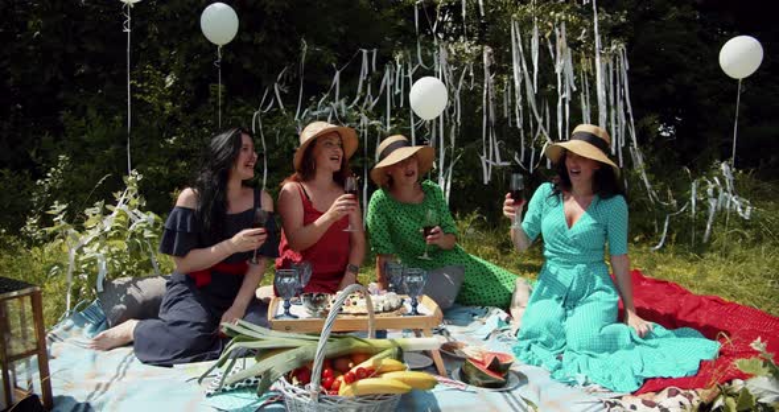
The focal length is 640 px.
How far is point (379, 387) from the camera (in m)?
2.22
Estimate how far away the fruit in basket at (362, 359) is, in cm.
245.5
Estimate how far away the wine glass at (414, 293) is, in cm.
304.1
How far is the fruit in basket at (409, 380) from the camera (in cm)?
227.7
